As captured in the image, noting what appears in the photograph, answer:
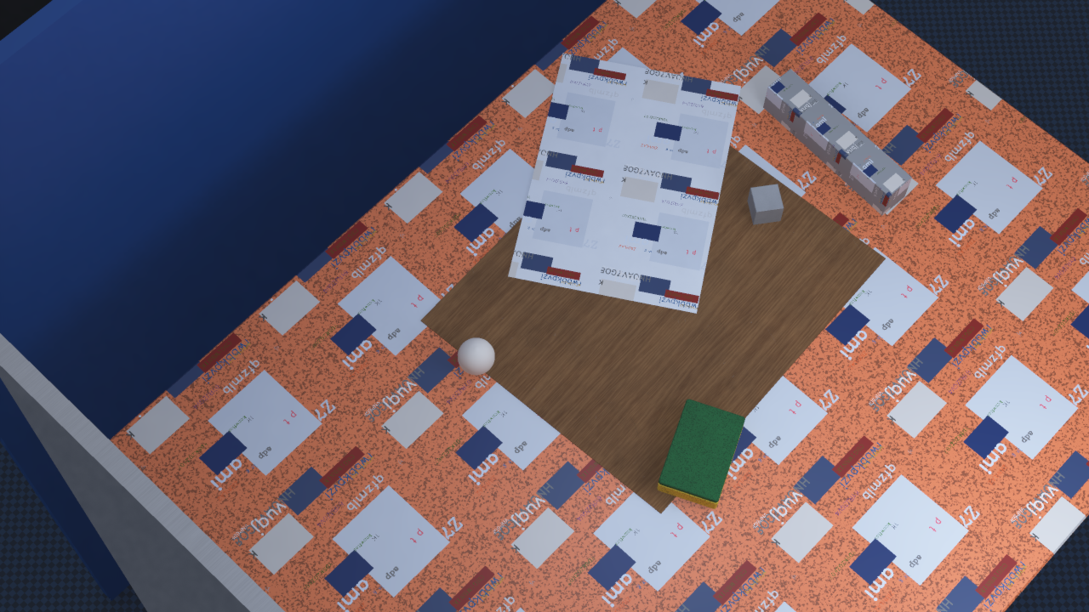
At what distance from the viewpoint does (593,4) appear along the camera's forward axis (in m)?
2.705

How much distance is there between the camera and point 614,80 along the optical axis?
7.119ft

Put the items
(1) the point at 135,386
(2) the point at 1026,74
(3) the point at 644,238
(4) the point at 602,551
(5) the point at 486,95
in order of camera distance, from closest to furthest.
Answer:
(4) the point at 602,551, (3) the point at 644,238, (1) the point at 135,386, (5) the point at 486,95, (2) the point at 1026,74

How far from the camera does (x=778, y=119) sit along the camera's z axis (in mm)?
2147

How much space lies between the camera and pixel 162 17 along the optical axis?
73.99 inches

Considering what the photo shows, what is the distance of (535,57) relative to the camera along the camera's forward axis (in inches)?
105.14

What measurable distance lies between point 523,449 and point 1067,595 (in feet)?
3.953

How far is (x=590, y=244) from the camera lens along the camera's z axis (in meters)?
2.078

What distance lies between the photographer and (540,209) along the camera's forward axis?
2.096 meters

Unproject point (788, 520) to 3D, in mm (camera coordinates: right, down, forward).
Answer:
(252, 222, 1944)

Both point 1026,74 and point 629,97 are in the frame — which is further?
point 1026,74

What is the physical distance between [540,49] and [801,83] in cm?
63.2

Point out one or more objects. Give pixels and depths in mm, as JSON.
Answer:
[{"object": "sponge", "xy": [701, 454], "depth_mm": 1945}, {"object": "ball", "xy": [476, 356], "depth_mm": 1976}]

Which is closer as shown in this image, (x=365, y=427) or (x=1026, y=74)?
(x=365, y=427)

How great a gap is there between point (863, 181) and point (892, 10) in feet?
4.177

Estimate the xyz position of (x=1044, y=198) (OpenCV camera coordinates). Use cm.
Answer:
(56.2, -12.1, 211.2)

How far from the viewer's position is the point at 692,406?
1968mm
